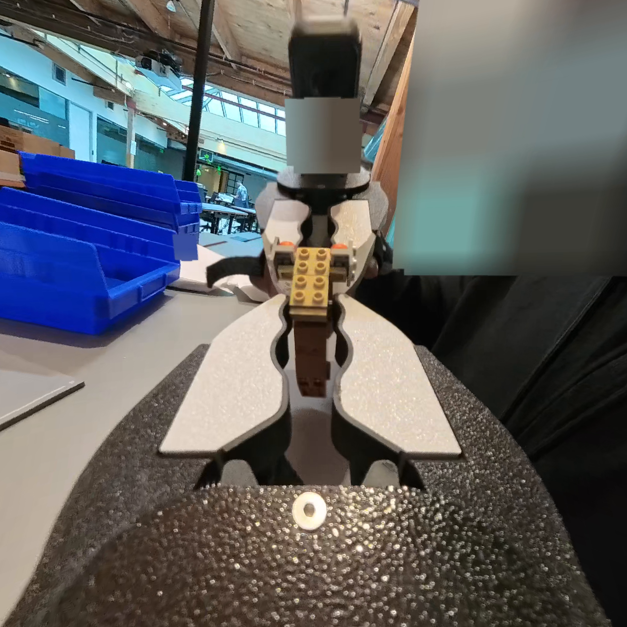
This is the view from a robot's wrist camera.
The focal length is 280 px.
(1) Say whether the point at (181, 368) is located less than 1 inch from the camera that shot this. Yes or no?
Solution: no
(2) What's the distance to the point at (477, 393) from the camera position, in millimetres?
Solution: 254 millimetres
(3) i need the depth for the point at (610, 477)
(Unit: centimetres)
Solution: 13.9 centimetres
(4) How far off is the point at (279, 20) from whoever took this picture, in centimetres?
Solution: 389.6 centimetres
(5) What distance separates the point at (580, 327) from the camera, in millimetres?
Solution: 198 millimetres
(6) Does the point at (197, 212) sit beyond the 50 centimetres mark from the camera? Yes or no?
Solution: yes
